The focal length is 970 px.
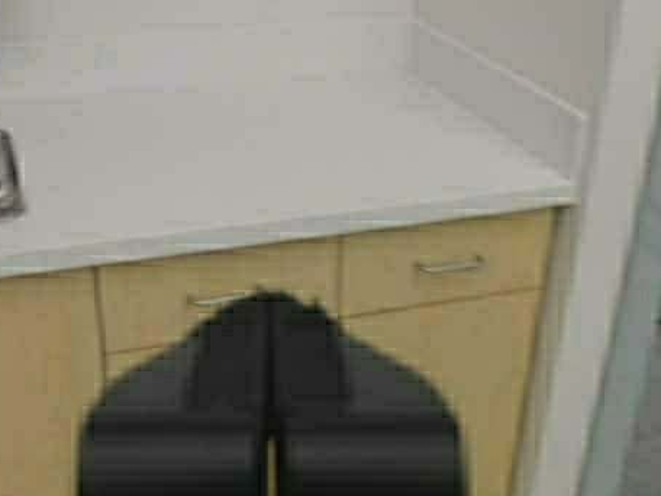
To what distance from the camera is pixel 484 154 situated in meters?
1.445

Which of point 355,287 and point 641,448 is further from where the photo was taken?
point 641,448

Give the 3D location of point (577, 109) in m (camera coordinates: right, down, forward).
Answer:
(0.338, -0.190, 1.343)

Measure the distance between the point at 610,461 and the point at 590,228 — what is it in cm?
46.3

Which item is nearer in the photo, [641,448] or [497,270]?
[497,270]

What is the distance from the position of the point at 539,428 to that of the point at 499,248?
33.8 cm

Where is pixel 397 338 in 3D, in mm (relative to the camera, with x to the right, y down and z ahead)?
(98, 133, 1401)

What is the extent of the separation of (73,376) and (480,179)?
24.45 inches

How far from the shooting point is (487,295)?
4.672ft

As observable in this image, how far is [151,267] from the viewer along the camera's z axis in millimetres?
1211

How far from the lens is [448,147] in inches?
57.66

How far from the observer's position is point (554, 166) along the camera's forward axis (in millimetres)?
1396

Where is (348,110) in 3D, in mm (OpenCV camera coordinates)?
(29, -226, 1598)

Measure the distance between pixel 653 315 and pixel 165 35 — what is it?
2.985ft

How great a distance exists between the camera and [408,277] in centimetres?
135.8

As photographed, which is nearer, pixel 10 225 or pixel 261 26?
pixel 10 225

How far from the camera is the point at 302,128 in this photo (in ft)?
4.989

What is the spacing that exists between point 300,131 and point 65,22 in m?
0.433

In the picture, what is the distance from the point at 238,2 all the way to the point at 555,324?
757 mm

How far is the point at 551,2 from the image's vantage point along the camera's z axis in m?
1.374

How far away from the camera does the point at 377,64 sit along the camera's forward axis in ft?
5.901
